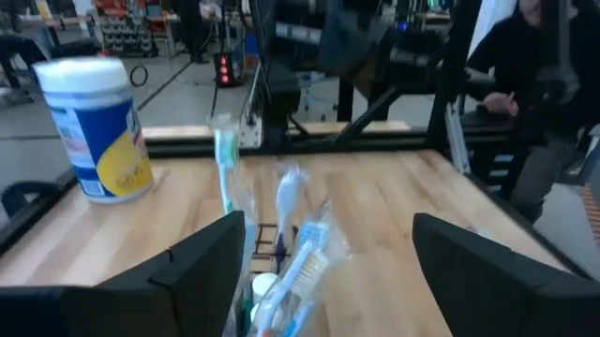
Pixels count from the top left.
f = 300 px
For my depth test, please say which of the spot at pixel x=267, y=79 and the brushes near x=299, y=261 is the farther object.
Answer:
The spot at pixel x=267, y=79 lies farther out.
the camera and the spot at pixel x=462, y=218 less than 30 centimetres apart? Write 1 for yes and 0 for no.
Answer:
0
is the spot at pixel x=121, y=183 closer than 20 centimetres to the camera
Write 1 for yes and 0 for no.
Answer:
0
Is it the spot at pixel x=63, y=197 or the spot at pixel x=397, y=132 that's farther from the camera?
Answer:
The spot at pixel x=397, y=132.
